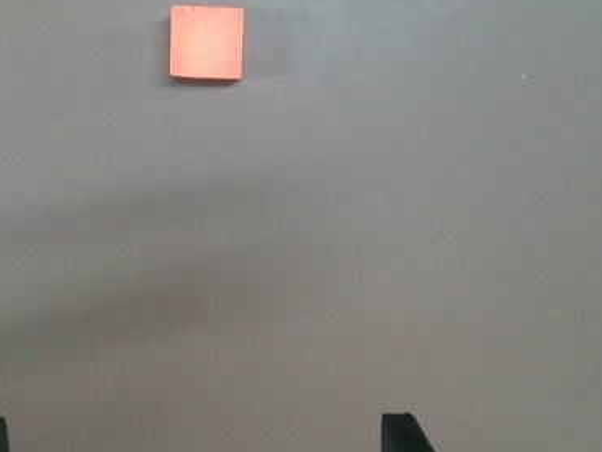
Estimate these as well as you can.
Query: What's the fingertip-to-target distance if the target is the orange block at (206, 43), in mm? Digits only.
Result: 431
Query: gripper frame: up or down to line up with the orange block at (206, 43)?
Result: up
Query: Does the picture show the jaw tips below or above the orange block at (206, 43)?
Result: below
